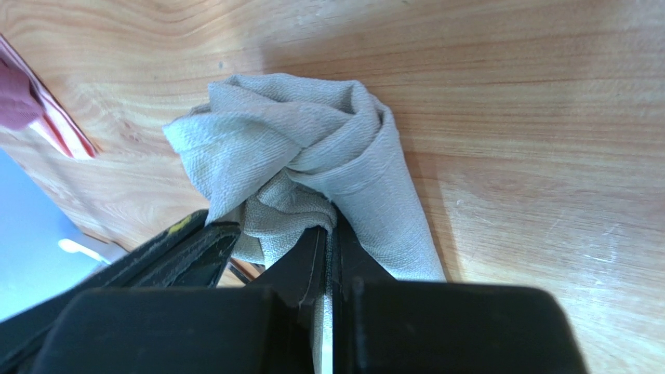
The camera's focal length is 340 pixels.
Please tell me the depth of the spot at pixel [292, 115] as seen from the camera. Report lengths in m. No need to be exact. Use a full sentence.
The spot at pixel [292, 115] lies at roughly 0.10 m from the camera.
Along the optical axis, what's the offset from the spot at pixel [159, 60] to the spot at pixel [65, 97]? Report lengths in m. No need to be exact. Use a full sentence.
Behind the spot at pixel [159, 60], at a greater camera distance, sits the spot at pixel [65, 97], by 0.09 m.
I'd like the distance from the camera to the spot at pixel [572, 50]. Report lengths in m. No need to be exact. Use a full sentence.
Measured from the camera, the spot at pixel [572, 50] is 0.08 m away.
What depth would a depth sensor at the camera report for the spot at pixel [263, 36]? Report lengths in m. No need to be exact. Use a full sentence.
In camera coordinates, the spot at pixel [263, 36] has a depth of 0.12 m.
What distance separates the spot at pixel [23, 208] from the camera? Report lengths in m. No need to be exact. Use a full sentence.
In this image, the depth of the spot at pixel [23, 208] is roughly 0.54 m.
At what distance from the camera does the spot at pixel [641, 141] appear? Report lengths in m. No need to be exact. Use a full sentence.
The photo places the spot at pixel [641, 141] at a depth of 0.08 m.
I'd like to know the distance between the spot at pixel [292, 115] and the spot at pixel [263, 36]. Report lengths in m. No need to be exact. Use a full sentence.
Taking depth into account, the spot at pixel [292, 115] and the spot at pixel [263, 36] are 0.04 m apart.
